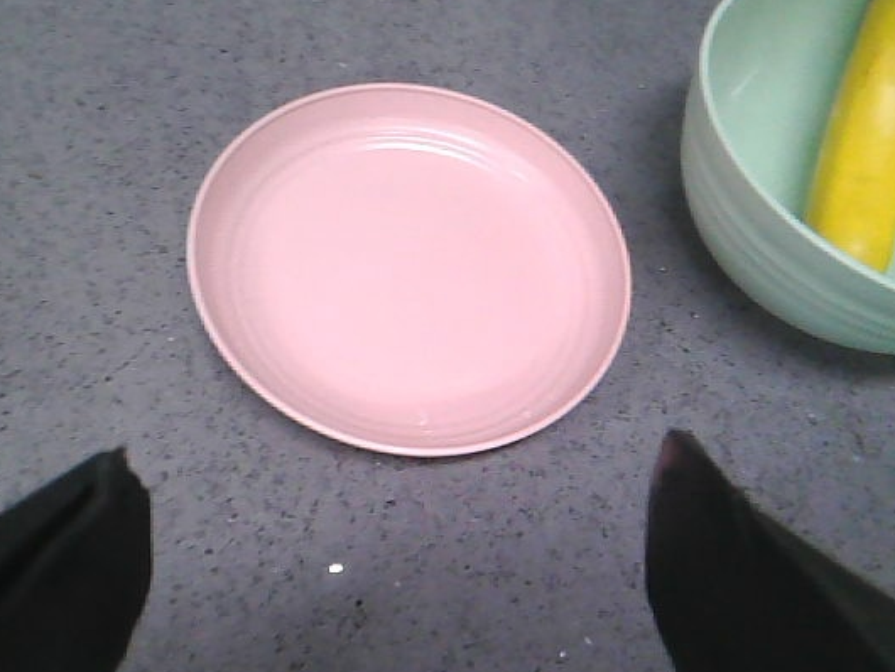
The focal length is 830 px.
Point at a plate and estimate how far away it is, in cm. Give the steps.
Location: (411, 270)
Edges: (188, 270), (629, 270)
Span in the image = 629 - 188 = 441 px
Physical span ≈ 19.3 cm
Distance = focal length × physical span / span in the image = 830 × 19.3 / 441 = 36.3 cm
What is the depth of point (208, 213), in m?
0.366
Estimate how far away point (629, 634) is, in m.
0.323
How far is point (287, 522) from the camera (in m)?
0.327
